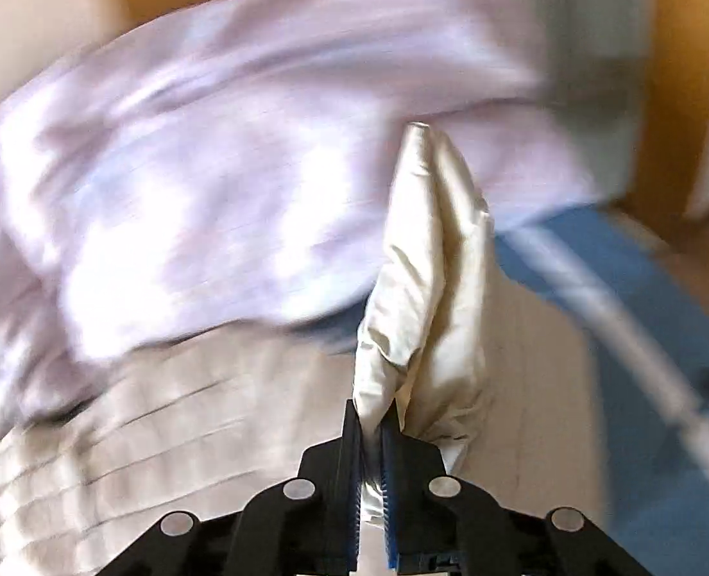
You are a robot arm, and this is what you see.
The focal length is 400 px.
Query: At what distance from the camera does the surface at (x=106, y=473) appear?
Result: 29.3 cm
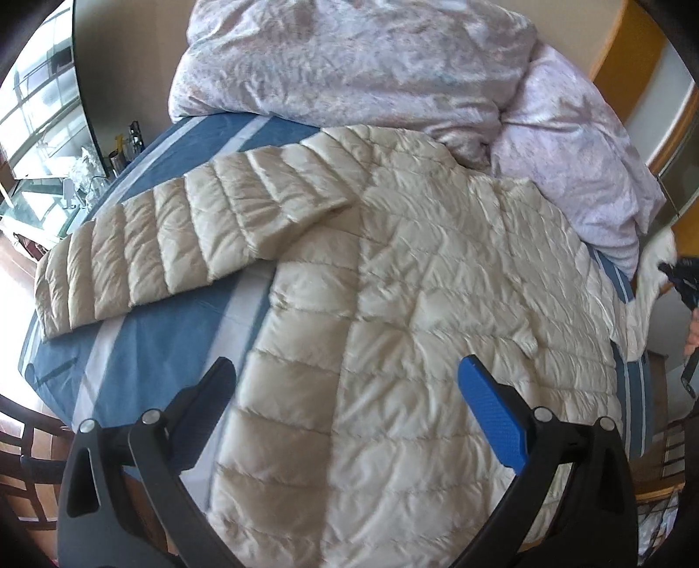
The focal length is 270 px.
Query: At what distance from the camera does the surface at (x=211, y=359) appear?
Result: 20.2 cm
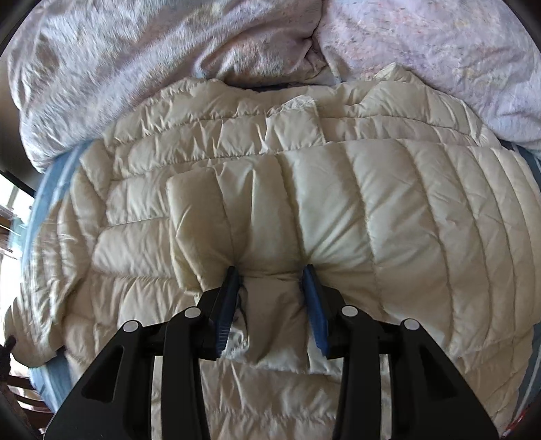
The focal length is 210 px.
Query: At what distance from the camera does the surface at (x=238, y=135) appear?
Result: 15.2 cm
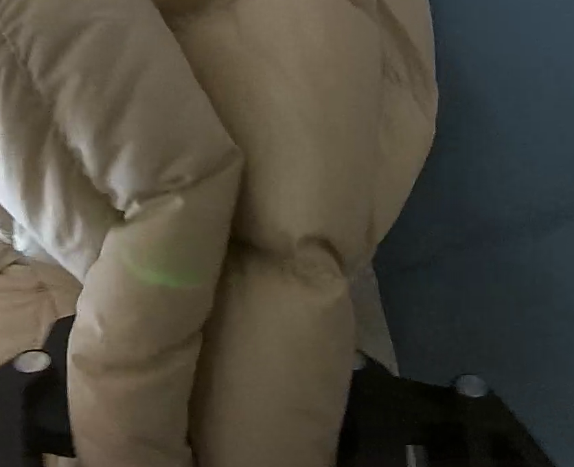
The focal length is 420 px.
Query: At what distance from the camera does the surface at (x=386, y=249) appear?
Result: 13.8 cm
